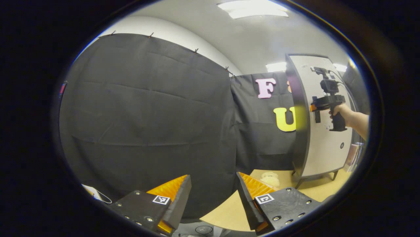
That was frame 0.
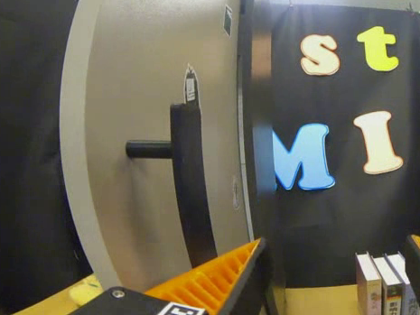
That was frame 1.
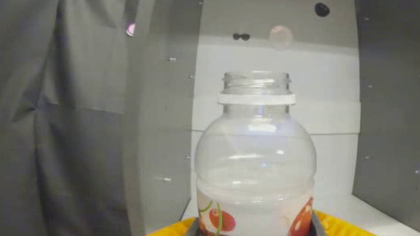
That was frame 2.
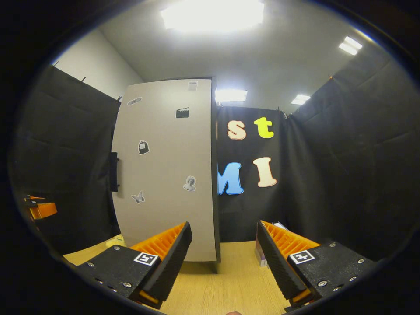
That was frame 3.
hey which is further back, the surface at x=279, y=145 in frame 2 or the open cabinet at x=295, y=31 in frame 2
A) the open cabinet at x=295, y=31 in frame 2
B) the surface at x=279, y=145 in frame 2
A) the open cabinet at x=295, y=31 in frame 2
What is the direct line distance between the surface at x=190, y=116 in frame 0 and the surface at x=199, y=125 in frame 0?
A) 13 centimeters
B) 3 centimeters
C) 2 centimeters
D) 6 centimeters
A) 13 centimeters
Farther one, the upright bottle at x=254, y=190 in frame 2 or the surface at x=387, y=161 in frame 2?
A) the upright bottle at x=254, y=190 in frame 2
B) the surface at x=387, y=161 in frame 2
B) the surface at x=387, y=161 in frame 2
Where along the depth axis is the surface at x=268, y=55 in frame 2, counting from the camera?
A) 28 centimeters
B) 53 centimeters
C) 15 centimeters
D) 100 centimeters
B) 53 centimeters
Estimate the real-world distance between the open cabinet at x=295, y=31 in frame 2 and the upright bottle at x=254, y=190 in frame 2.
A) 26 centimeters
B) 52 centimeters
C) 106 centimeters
B) 52 centimeters
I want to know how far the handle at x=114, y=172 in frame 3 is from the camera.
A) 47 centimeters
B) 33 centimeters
A) 47 centimeters
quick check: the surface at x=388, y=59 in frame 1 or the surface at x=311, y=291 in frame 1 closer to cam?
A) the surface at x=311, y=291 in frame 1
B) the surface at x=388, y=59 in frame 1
A) the surface at x=311, y=291 in frame 1
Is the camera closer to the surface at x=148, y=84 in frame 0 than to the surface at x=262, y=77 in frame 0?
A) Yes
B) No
A) Yes
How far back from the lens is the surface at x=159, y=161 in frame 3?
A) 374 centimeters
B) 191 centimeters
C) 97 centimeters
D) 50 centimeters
D) 50 centimeters
